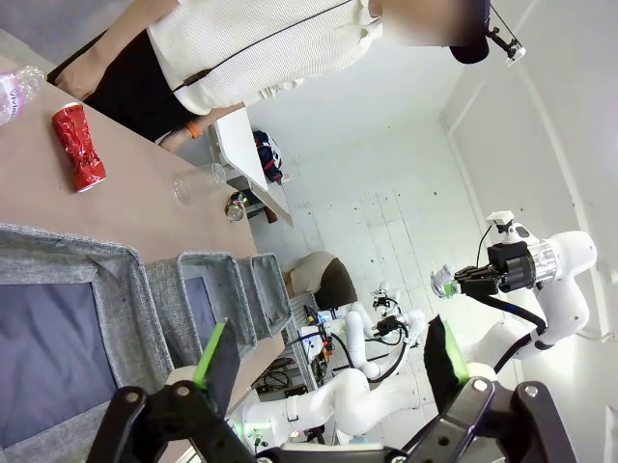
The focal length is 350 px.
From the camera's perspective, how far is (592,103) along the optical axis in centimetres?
132.3

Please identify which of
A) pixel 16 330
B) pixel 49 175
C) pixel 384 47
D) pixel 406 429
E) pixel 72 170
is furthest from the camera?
pixel 406 429

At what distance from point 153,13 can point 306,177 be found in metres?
3.253

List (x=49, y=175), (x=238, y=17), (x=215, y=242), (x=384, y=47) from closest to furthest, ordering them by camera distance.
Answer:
(x=49, y=175)
(x=238, y=17)
(x=215, y=242)
(x=384, y=47)

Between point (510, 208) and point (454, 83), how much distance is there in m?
1.270

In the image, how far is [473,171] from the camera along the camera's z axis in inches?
127.89

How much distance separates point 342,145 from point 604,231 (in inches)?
109.09

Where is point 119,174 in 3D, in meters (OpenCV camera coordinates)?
(-0.340, -0.111, 0.547)

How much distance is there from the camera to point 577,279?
188.1 cm

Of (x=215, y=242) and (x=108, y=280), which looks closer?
(x=108, y=280)

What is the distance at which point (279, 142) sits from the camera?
334.0 centimetres

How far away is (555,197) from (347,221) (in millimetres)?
2141

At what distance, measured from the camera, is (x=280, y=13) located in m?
0.575

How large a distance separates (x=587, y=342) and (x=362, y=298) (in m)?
2.267

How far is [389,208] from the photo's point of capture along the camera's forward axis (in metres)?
3.635

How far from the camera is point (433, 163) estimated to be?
360.7 cm

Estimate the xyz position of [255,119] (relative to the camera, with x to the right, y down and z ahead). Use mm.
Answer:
(-476, -997, 2817)

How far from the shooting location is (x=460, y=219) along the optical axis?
3543 mm

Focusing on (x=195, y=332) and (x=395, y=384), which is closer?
(x=195, y=332)

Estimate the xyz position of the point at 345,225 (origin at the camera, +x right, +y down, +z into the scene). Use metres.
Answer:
(0.351, -0.127, 3.678)

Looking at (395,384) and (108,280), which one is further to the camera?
(395,384)

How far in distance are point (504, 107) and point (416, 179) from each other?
57.45 inches

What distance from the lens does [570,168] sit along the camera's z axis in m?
1.725
